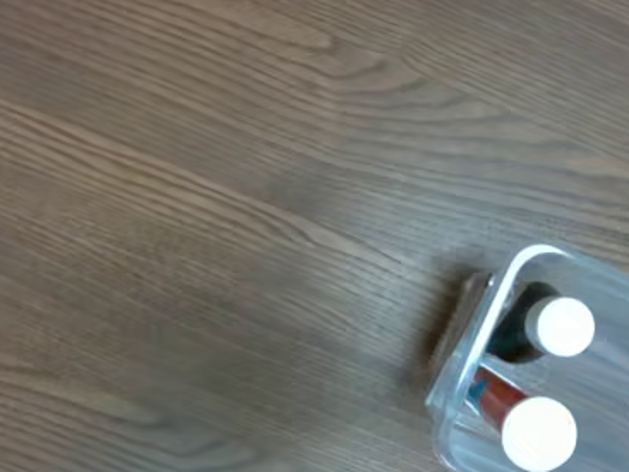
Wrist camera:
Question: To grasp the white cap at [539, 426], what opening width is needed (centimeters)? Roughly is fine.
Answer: around 3 cm

